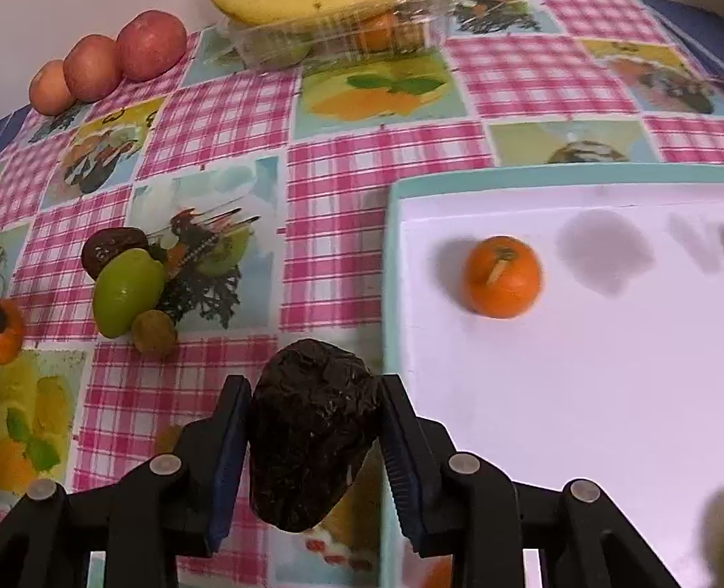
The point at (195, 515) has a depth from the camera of 6 centimetres.
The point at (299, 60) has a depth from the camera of 30 centimetres.
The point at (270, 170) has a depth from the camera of 25 centimetres.
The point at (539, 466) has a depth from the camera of 16 centimetres.
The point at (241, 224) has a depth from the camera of 24 centimetres.
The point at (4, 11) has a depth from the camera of 30 centimetres.
